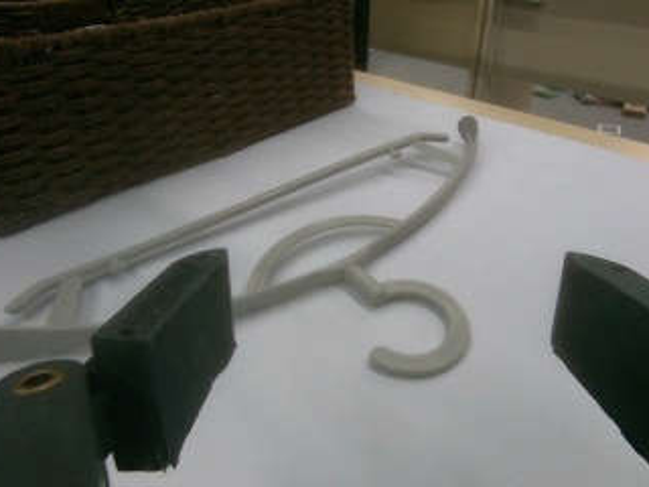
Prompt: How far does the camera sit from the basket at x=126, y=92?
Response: Roughly 343 mm.

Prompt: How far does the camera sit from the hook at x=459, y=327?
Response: Roughly 229 mm.

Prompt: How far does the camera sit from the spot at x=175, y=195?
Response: Roughly 366 mm.

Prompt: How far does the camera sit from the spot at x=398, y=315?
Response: Roughly 244 mm.

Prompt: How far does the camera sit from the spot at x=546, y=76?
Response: Roughly 1491 mm.

